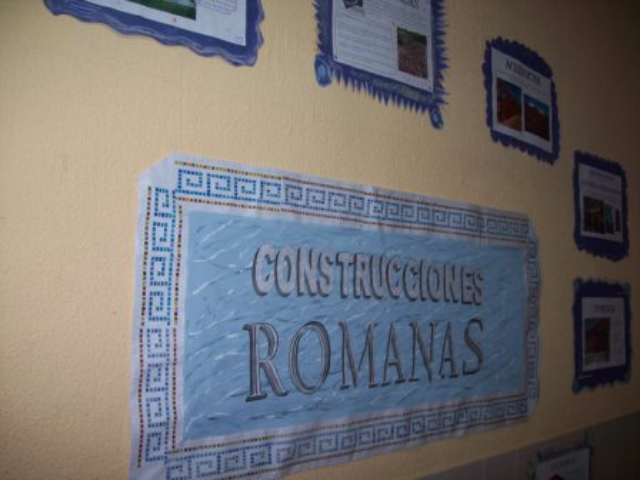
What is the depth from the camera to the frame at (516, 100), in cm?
171.7
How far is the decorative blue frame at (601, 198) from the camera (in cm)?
202.4
